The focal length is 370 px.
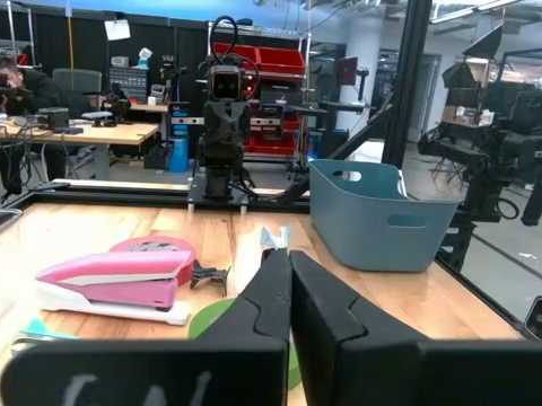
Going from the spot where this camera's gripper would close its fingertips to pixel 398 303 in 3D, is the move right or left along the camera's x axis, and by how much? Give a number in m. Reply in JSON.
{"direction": "right", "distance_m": 0.158}

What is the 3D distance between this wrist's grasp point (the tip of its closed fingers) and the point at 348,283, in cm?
43.2

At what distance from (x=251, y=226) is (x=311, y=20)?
442.6 cm

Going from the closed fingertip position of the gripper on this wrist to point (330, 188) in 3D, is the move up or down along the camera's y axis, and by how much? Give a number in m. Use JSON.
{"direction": "up", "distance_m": 0.042}

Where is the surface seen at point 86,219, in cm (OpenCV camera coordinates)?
(-33.9, 3.0, 65.6)

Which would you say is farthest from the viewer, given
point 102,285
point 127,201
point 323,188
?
point 127,201

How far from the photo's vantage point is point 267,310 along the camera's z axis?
69 mm

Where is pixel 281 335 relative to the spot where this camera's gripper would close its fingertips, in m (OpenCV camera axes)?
(-0.004, 0.002, -0.050)

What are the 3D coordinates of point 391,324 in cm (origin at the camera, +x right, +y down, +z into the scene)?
(2.1, 2.1, 6.5)

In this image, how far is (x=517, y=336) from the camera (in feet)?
1.391

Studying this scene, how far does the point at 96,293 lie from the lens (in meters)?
0.385

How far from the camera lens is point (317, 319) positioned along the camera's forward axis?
7.2 cm

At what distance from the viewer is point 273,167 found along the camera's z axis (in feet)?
15.367

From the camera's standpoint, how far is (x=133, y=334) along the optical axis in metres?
0.369

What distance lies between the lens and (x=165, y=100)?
4264 millimetres

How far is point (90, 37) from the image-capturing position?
4374 millimetres

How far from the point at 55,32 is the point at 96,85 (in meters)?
2.075

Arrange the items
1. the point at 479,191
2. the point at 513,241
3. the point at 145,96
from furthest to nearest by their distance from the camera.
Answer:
the point at 145,96 > the point at 513,241 > the point at 479,191

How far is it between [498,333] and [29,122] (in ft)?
7.664

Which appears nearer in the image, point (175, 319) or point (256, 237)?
point (175, 319)

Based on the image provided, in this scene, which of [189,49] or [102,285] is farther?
[189,49]

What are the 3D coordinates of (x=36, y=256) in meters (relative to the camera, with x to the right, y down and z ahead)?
(-0.336, 0.077, 0.506)

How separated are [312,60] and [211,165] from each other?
4.176 metres

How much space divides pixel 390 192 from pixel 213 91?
1.290 feet

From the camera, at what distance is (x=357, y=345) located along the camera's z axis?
58 millimetres

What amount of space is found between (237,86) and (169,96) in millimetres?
4190

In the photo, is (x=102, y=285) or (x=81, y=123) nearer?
(x=102, y=285)
